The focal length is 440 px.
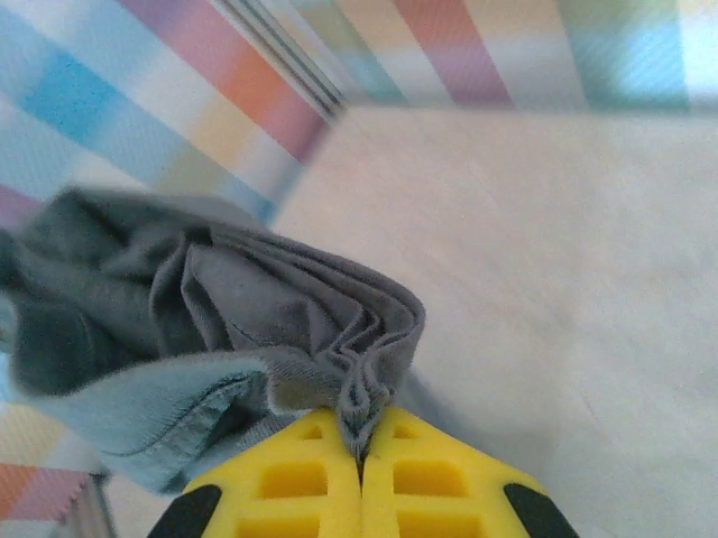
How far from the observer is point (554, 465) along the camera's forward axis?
313mm

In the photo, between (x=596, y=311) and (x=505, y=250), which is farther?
(x=505, y=250)

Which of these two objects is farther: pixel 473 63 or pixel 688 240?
pixel 473 63

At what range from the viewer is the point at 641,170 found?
0.369 m

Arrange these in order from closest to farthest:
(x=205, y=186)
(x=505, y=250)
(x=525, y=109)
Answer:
1. (x=505, y=250)
2. (x=525, y=109)
3. (x=205, y=186)

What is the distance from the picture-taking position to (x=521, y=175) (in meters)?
0.442

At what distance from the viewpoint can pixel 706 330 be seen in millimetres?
294

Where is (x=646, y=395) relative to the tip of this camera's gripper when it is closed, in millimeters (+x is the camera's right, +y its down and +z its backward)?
(199, 50, -206)

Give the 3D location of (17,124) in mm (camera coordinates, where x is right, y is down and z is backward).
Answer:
(-394, -171, -511)

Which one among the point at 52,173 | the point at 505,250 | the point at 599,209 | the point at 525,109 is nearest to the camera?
the point at 599,209

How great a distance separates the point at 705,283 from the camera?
30.7cm

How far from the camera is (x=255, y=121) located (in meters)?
0.691

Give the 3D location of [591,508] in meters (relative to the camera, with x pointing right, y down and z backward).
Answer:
(0.158, 0.158, -0.289)

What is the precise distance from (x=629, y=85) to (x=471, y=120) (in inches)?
6.59

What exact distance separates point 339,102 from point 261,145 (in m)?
0.153

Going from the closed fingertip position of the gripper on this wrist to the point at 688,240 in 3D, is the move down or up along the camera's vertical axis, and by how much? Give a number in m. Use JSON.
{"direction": "up", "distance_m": 0.058}

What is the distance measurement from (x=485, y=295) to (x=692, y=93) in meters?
0.240

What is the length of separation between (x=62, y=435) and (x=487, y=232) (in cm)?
66.3

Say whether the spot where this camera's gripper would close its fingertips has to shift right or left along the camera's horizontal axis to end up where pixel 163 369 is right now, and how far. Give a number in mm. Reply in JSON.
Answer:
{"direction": "left", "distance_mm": 47}

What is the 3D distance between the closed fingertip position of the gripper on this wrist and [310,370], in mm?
18

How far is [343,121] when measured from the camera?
0.691 meters

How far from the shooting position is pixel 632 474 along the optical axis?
284 mm

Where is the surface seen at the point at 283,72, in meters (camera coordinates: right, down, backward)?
(-0.111, -0.314, -0.694)

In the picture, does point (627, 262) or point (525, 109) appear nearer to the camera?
point (627, 262)

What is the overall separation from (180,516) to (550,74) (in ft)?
1.617

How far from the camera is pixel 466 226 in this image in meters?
0.456

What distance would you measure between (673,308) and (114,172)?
2.084ft
